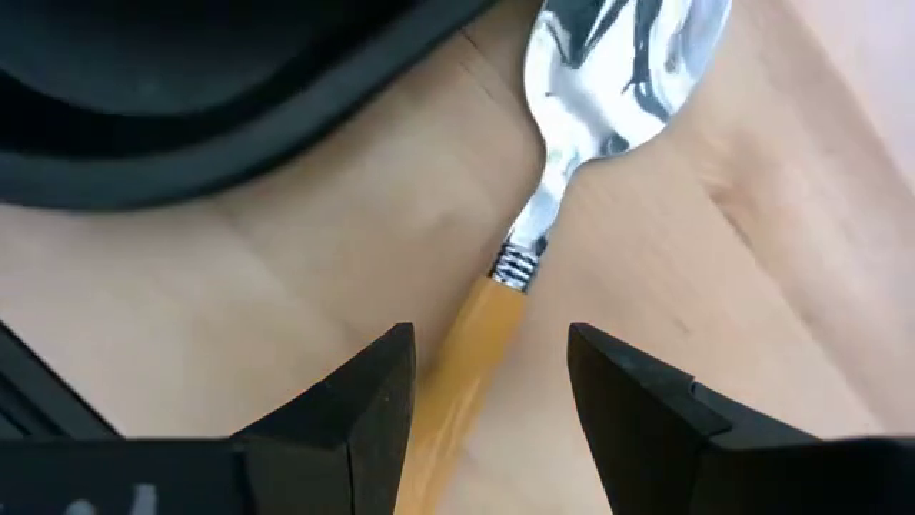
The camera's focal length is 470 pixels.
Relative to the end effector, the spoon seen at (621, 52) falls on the right.
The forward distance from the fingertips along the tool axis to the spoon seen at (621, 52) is 2.5 centimeters.
